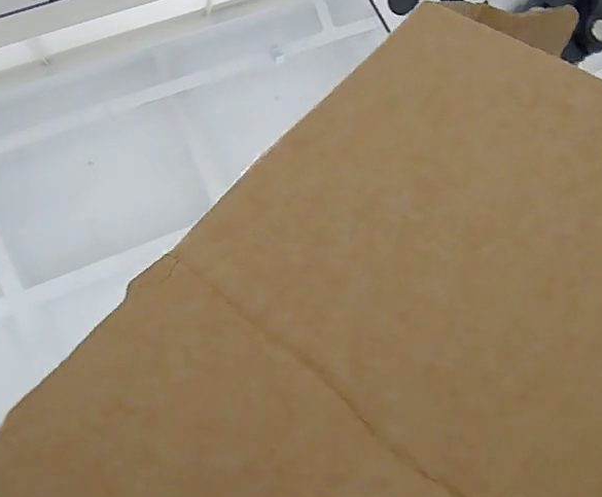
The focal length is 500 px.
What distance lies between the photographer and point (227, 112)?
5.930 metres

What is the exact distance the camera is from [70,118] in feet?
18.646

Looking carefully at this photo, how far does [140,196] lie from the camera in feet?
19.931

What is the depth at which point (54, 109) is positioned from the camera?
5678mm

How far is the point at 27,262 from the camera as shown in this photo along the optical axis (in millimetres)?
6064

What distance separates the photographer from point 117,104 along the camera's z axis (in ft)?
18.784

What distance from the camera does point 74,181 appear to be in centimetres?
593.5

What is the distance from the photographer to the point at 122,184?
6.014m
